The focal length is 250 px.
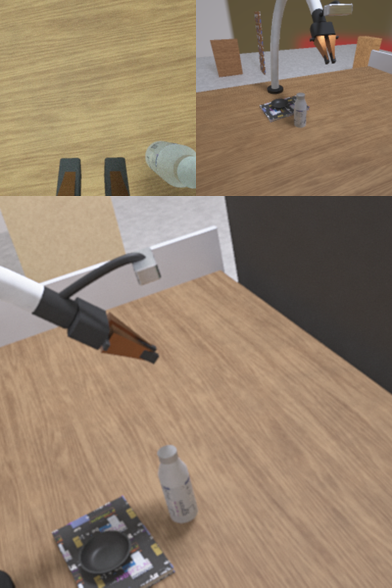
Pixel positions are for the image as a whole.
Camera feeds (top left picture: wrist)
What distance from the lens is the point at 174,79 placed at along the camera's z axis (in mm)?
382

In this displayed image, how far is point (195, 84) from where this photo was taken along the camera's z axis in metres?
0.380

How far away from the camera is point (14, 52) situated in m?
0.392

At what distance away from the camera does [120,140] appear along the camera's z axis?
372 mm

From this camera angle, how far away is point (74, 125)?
376 millimetres

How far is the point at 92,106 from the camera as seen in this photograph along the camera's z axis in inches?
14.92

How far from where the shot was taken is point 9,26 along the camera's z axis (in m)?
0.397
